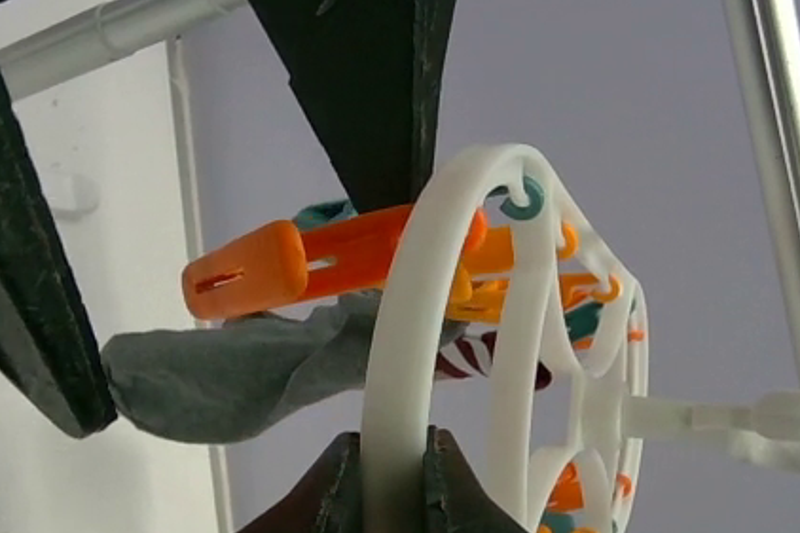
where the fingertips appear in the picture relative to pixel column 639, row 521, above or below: above
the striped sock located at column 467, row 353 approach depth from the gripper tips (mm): 46
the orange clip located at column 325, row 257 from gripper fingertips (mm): 41
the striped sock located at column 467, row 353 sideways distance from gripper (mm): right: 17
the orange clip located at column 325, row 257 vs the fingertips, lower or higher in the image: higher
